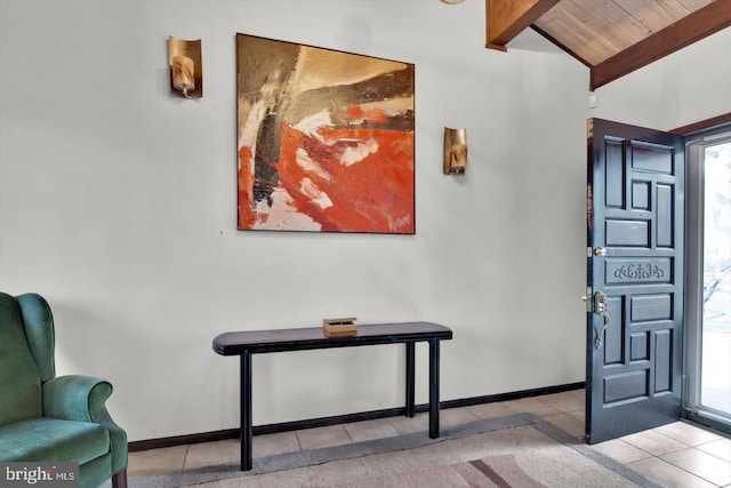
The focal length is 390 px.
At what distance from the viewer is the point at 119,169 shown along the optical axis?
7.91 ft

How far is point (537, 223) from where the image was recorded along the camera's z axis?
3477 millimetres

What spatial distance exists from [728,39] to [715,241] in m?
1.47

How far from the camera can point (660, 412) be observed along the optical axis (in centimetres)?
283

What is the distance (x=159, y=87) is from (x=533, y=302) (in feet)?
11.0

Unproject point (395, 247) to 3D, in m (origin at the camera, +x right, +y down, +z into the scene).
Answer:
(0.23, 0.03, 3.01)

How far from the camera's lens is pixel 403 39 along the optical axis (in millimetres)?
3041

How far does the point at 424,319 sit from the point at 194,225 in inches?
71.8

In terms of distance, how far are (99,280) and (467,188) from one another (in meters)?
2.71

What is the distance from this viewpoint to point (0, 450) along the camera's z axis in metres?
1.46

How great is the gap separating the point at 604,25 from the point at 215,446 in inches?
170

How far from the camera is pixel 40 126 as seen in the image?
228 centimetres

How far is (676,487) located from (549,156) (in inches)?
100

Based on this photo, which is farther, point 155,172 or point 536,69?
point 536,69

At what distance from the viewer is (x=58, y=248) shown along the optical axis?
2.31 meters

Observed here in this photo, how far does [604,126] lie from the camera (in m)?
2.59

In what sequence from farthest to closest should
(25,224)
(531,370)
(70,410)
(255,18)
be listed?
(531,370)
(255,18)
(25,224)
(70,410)

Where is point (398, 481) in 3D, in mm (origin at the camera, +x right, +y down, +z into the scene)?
(174, 1269, 2076)

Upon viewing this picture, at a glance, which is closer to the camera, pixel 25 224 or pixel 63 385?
pixel 63 385

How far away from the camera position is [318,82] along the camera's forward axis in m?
2.80

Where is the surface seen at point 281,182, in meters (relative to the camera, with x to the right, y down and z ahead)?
(-0.59, -0.43, 2.71)

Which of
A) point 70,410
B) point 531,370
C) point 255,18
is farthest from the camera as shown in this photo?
point 531,370

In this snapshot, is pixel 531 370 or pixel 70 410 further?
pixel 531 370
